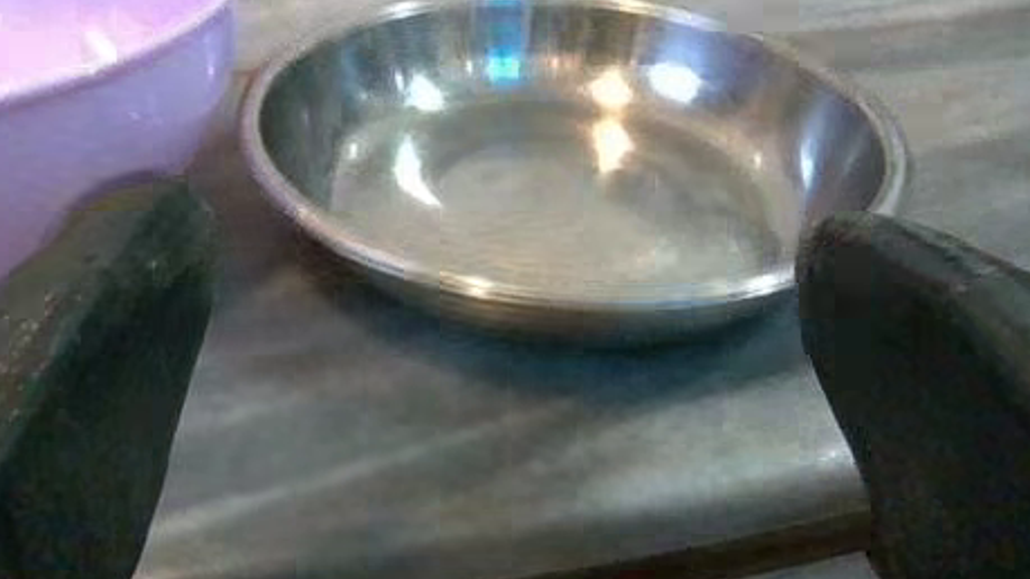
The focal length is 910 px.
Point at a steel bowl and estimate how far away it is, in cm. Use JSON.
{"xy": [586, 169], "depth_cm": 25.9}
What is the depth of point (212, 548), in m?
0.158
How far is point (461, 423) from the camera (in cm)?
18.3
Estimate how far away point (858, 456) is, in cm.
9.0
